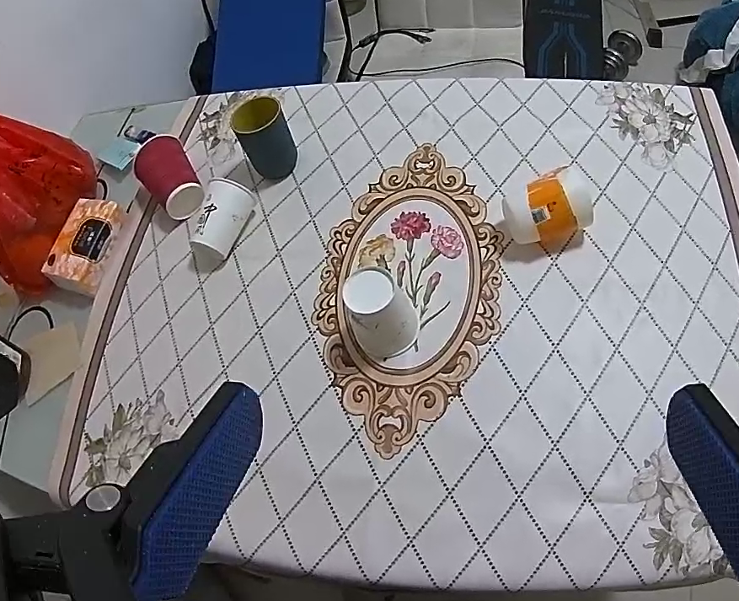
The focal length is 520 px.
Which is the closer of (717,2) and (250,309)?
(250,309)

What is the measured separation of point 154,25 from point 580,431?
134.4cm

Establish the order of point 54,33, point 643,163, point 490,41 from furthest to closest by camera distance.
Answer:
point 490,41 > point 54,33 > point 643,163

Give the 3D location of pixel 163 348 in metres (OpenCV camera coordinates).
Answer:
(-0.270, 0.066, 0.636)

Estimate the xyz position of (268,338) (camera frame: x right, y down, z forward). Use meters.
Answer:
(-0.120, 0.046, 0.608)

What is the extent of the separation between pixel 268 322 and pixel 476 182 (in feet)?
1.026

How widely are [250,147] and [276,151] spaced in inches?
1.45

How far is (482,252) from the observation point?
0.594 metres

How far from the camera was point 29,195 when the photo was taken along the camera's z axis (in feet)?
2.480

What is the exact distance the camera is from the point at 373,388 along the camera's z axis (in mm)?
553

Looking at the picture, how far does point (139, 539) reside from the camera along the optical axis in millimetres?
75

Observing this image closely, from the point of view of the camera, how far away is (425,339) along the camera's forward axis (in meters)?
0.563

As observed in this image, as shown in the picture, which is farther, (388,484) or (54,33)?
(54,33)

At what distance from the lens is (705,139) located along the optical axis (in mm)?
592

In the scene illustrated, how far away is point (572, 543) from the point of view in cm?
43.4

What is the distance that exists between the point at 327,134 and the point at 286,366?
350 millimetres

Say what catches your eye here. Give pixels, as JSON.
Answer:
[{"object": "oval flower medallion", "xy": [412, 294]}]

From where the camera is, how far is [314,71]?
1143mm
